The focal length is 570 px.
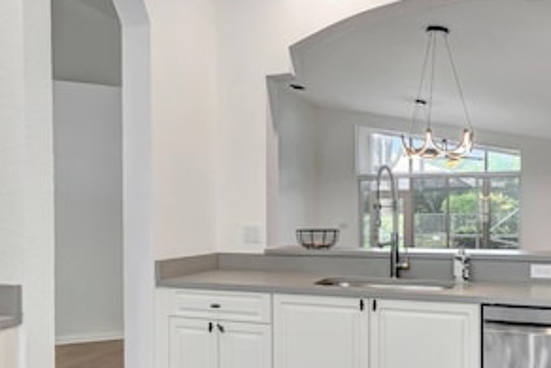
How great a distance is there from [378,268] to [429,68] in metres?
3.38

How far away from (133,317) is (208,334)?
0.45m

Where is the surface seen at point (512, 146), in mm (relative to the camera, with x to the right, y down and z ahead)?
(3854, -601, 9012)

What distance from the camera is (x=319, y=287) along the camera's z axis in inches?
107

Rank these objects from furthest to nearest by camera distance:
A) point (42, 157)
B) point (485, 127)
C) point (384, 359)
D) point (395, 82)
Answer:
1. point (485, 127)
2. point (395, 82)
3. point (384, 359)
4. point (42, 157)

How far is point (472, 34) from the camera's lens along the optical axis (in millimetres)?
4533

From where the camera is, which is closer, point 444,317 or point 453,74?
point 444,317

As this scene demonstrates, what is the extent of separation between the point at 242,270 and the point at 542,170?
7072mm

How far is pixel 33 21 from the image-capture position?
211cm

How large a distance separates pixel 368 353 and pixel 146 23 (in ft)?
6.65

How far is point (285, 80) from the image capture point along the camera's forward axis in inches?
144

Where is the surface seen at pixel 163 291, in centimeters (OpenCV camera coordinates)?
(-58, 58, 305)

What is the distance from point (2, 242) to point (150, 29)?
147cm

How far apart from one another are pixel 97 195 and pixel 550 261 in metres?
4.20

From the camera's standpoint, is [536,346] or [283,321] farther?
[283,321]

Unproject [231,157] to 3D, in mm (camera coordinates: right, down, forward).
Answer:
(-261, -154, 3600)

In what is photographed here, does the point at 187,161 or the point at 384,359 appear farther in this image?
the point at 187,161

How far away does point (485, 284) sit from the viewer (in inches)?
110

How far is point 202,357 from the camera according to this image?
296 cm

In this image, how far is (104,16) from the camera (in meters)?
5.77

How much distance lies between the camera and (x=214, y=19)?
12.1ft

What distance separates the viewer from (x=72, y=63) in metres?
5.91

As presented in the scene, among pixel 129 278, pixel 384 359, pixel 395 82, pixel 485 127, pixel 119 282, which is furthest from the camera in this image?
pixel 485 127
